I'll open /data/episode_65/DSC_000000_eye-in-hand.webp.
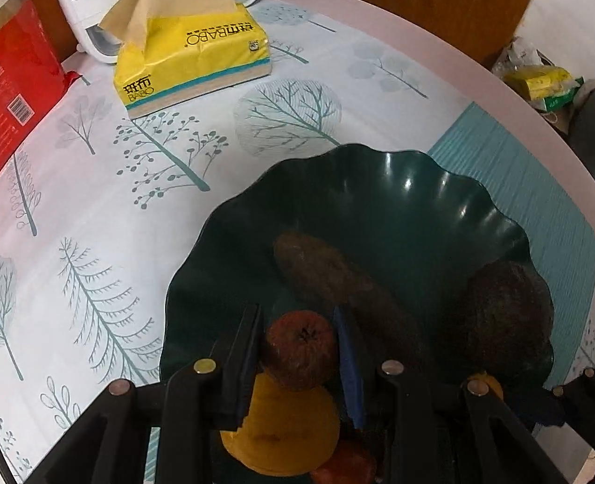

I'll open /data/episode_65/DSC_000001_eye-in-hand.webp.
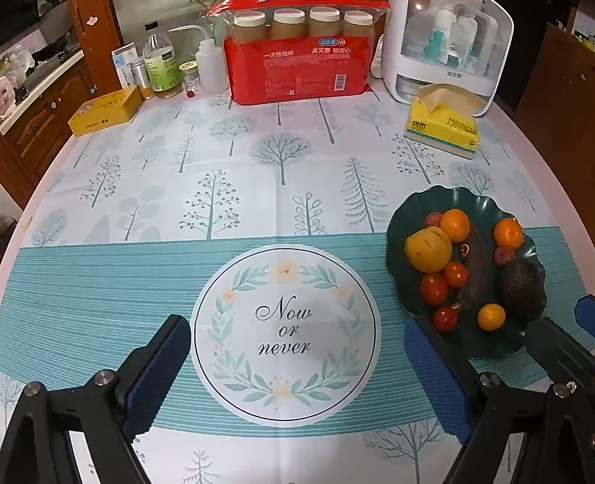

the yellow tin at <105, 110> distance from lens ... 19 inches
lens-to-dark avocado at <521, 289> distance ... 10 inches
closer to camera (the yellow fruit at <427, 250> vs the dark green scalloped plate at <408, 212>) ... the yellow fruit
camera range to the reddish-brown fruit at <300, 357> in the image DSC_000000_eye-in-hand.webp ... 4 inches
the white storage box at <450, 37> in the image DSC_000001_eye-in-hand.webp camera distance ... 17 inches
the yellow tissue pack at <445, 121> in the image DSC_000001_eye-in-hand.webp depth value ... 16 inches
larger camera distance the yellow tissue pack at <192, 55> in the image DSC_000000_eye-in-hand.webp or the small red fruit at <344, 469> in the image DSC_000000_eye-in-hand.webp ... the yellow tissue pack
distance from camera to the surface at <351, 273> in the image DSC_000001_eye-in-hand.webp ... 13 inches
